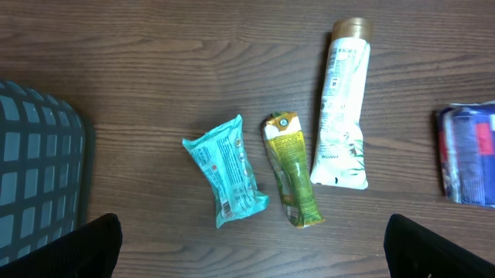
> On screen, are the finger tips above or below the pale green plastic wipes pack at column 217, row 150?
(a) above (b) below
(b)
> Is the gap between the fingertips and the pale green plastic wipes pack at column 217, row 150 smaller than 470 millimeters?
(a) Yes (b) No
(a)
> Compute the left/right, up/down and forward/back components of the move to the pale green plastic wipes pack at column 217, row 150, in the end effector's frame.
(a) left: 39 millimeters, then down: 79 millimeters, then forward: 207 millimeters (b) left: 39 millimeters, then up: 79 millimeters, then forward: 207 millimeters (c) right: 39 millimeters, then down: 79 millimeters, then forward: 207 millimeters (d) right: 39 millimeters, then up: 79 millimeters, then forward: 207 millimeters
(a)
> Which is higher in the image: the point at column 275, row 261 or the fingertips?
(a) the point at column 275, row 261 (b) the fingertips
(b)
